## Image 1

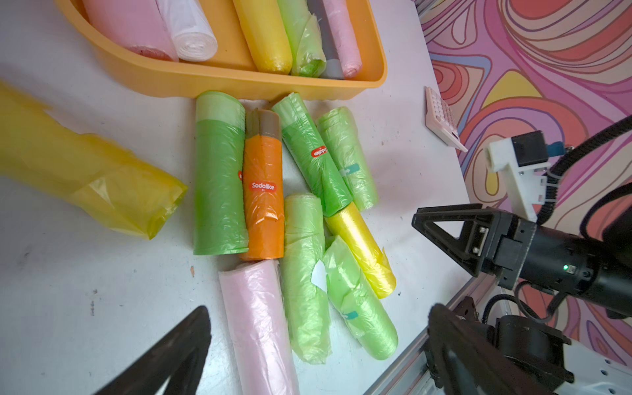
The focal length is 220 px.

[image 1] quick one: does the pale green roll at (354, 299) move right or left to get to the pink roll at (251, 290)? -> left
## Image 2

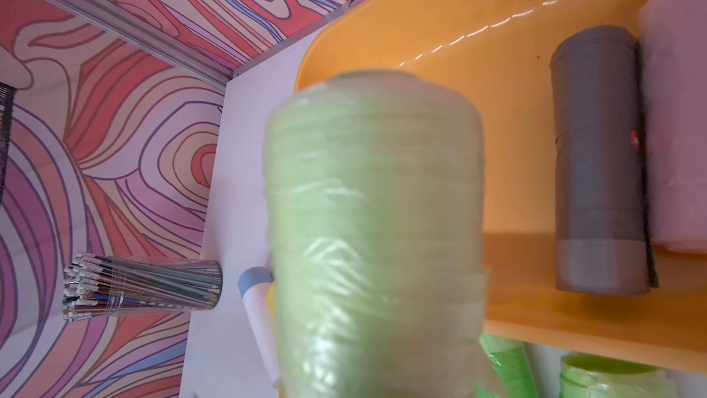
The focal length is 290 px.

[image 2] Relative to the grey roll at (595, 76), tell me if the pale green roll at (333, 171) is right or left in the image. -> left
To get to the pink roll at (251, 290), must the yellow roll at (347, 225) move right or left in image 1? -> left
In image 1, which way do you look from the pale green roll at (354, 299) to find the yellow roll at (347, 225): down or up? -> up
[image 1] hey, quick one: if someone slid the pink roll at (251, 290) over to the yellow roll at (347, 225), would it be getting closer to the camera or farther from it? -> farther
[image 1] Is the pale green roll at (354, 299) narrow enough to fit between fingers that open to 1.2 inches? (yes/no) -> No
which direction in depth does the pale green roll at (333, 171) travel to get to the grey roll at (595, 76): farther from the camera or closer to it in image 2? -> farther
